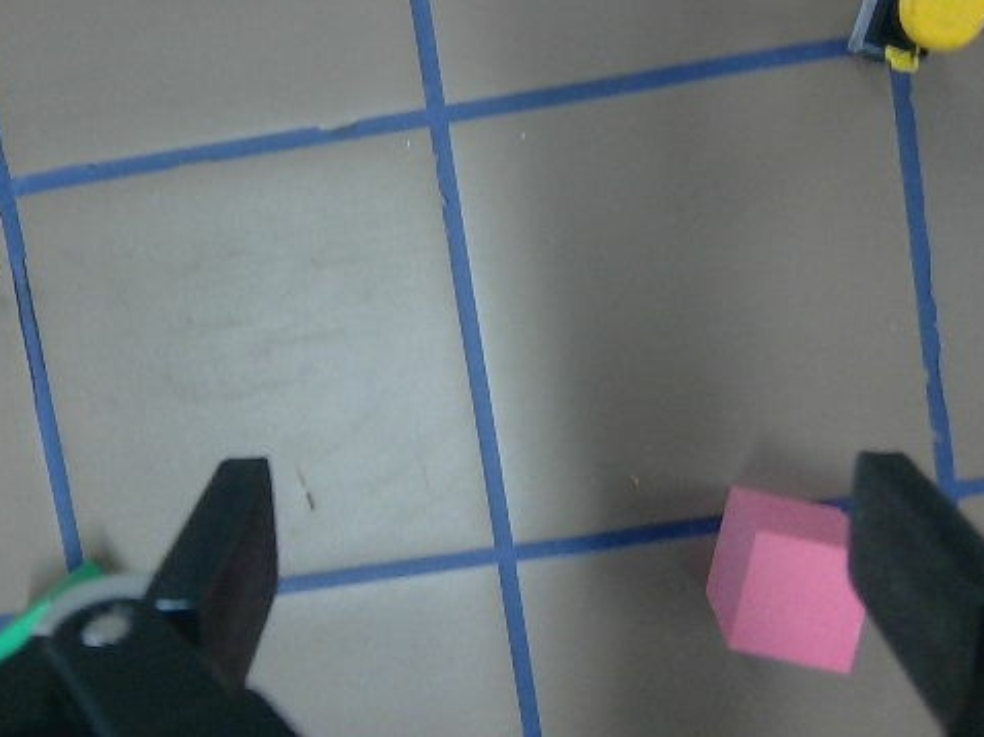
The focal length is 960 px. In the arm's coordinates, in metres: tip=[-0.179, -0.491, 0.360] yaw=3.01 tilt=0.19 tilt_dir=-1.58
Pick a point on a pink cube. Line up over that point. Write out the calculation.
Pink cube: at (785, 600)
Where the gripper would land: (544, 304)
Gap right in the image: about 0.113 m
Gap up in the image: about -0.137 m
Image right, in the arm's axes = (cos(yaw), sin(yaw)) = (cos(3.01), sin(3.01)) = (-0.991, 0.131)
Image up, in the arm's axes = (-sin(yaw), cos(yaw)) = (-0.131, -0.991)
Move = gap right * image right + gap up * image up = 0.113 * (-0.991, 0.131) + (-0.137) * (-0.131, -0.991) = (-0.094, 0.151) m
Target = tip + move = (-0.179, -0.491) + (-0.094, 0.151) = (-0.273, -0.340) m
Distance to move = sqrt((-0.094)^2 + 0.151^2) = 0.178 m
Already lined up (within 0.02 m)? 0.178 >= 0.02, so no
